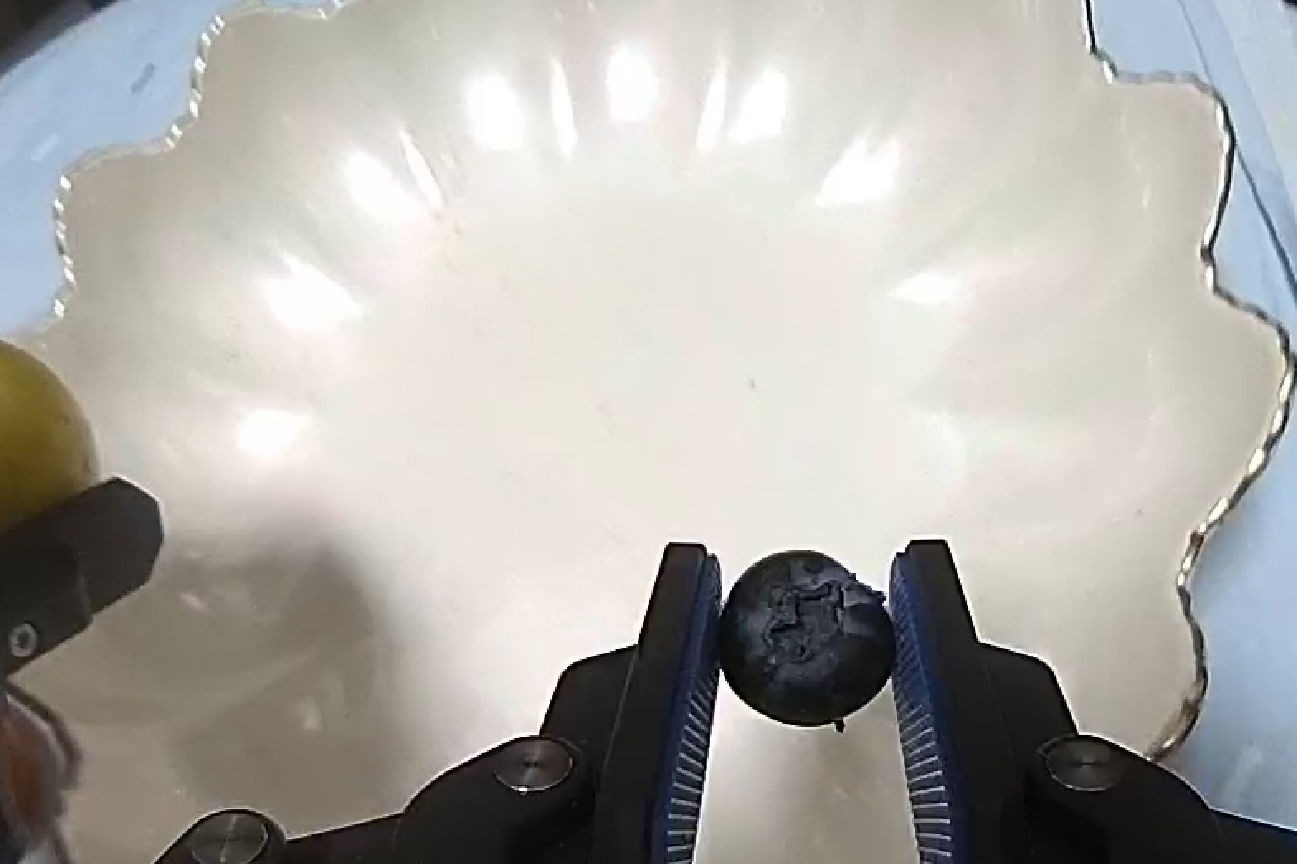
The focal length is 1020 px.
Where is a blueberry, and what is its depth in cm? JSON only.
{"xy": [810, 646], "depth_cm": 11.1}
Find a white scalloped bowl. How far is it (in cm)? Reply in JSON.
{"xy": [655, 213], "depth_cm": 27.3}
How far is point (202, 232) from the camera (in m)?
0.248
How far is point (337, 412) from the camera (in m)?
0.247
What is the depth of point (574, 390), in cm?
24.4
